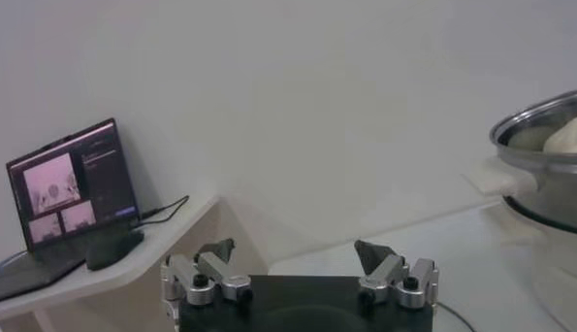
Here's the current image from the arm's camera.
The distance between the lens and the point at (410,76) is 0.63 m.
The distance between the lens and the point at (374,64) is 0.64 m.
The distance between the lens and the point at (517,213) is 0.34 m.
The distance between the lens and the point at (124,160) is 0.75 m.
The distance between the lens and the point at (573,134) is 0.37 m.
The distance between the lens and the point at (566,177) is 0.27 m.
